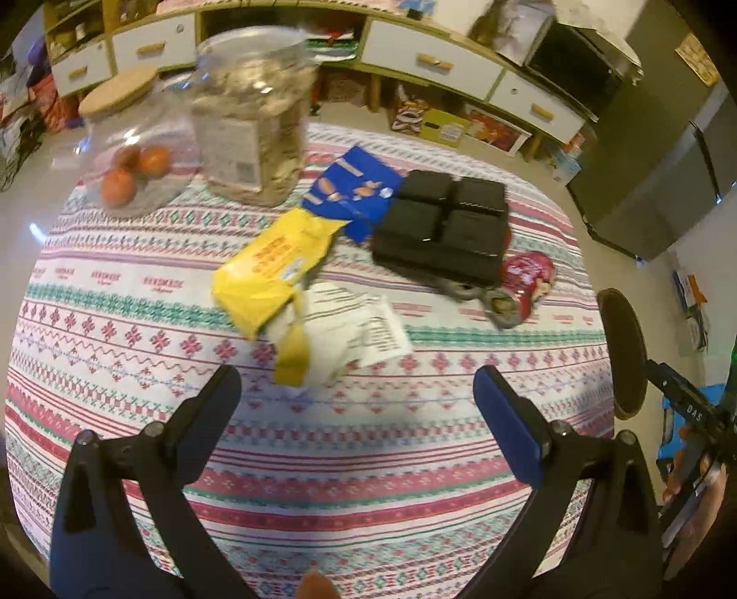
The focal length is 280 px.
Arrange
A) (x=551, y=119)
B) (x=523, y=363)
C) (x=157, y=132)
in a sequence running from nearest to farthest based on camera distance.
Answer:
(x=157, y=132), (x=523, y=363), (x=551, y=119)

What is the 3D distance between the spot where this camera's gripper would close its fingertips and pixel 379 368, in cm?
8.4

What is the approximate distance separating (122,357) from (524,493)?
1.218ft

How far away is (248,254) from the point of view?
197 mm

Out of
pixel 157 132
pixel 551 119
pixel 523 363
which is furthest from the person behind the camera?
pixel 551 119

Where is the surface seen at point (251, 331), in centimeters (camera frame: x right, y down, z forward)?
(-6.2, 2.5, 16.0)

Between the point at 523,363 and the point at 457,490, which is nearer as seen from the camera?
the point at 457,490

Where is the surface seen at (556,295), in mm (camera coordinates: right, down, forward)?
(248, 7, 285)

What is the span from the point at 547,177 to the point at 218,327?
144.5cm

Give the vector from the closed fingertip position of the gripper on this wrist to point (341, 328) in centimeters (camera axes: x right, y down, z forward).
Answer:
(-1.0, -0.8, 6.2)

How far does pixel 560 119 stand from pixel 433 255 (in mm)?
1147

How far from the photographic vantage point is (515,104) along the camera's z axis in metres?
0.760

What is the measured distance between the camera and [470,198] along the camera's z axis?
22.4cm

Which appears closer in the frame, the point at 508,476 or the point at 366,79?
the point at 508,476

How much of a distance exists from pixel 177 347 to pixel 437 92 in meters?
1.078

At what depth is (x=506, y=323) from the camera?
23.7cm

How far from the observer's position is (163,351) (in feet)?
0.571

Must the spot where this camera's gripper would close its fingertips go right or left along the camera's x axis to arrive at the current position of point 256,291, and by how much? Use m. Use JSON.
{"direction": "left", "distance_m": 0.064}

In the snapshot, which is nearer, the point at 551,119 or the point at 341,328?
the point at 341,328

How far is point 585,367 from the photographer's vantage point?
253mm

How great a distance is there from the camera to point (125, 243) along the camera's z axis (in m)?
0.200

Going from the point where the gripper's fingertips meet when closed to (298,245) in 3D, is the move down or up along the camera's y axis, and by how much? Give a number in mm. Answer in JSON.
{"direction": "up", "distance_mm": 68}

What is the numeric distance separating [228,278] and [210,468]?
137mm

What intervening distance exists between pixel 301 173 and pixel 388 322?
16.9 cm

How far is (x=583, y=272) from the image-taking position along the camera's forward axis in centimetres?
33.5

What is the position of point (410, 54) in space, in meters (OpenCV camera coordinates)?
(0.173, -0.736, 0.645)

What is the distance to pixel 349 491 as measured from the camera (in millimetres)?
163
